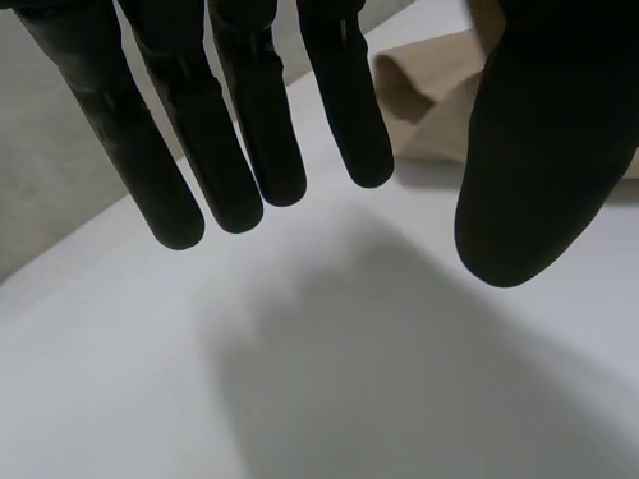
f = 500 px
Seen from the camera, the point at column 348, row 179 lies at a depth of 0.269 m.
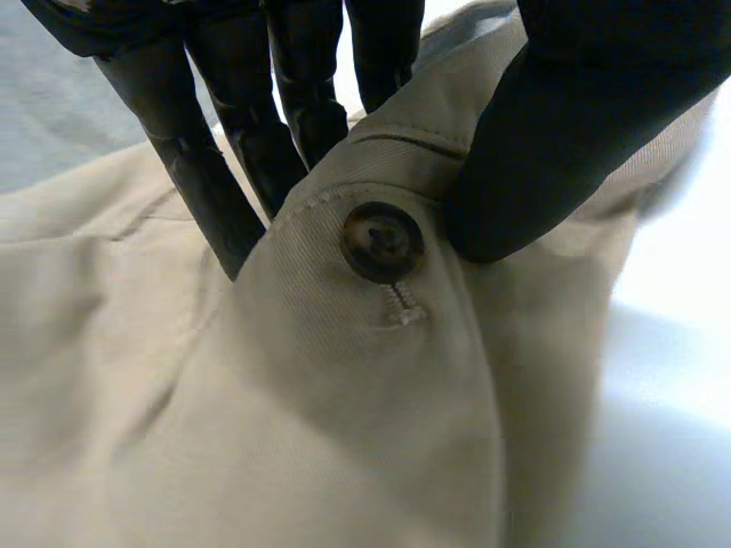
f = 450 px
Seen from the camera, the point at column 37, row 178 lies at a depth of 0.520 m.
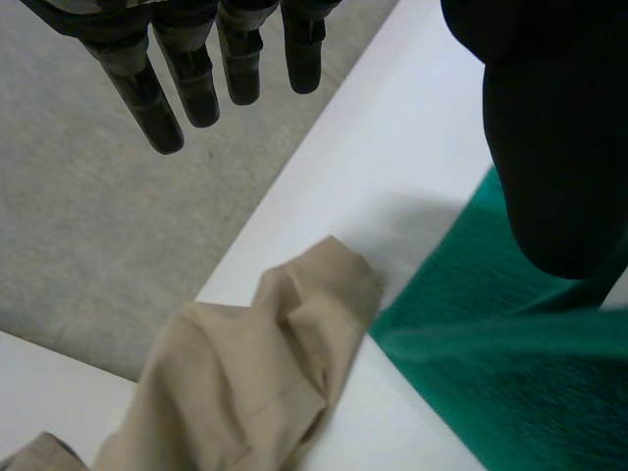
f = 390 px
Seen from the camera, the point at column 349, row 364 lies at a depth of 0.214 m.
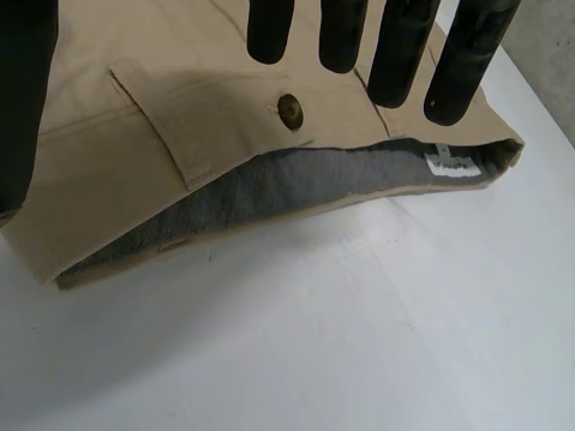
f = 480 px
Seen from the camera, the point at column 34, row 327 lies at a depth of 0.132 m.
